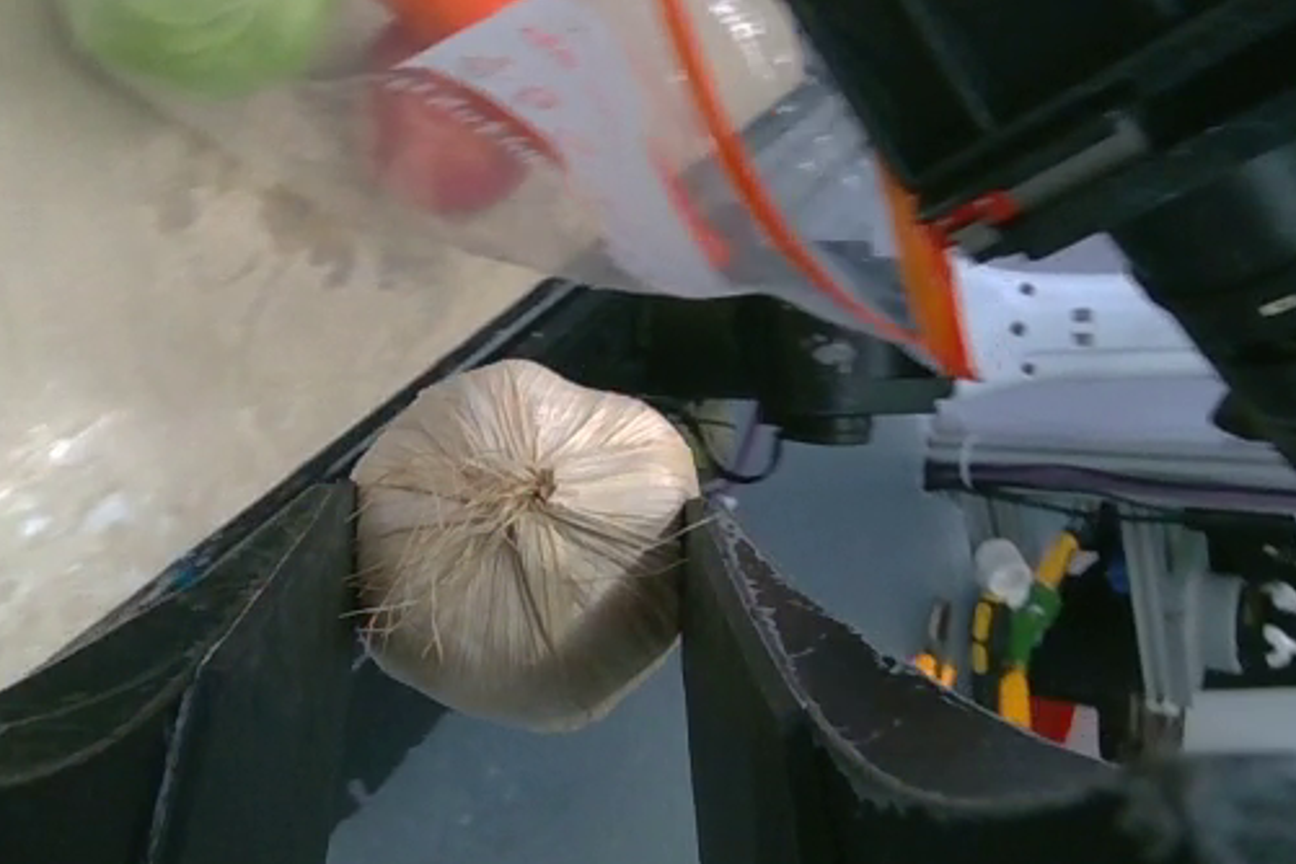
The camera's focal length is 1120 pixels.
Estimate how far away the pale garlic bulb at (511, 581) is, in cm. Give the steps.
True size: about 4.5 cm
Endpoints: (492, 718), (541, 367)
Apparent size = sqrt((541 - 492)^2 + (718 - 367)^2) = 354 px
Depth = focal length * true size / apparent size = 1120 * 4.5 / 354 = 14.2 cm
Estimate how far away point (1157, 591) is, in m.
1.30
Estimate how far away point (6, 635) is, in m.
0.34
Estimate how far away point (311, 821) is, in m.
0.11
